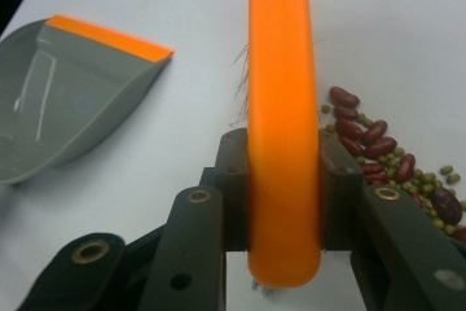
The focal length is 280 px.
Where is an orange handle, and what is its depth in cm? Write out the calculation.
Location: (284, 147)
Edges: (249, 143), (317, 143)
Size in the image = 317 - 249 = 68 px
Physical size ~ 2.2 cm
Depth = focal length * physical size / size in the image = 280 * 2.2 / 68 = 9.1 cm
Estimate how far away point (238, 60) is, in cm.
18.8
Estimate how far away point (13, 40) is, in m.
0.271
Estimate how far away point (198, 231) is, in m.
0.062
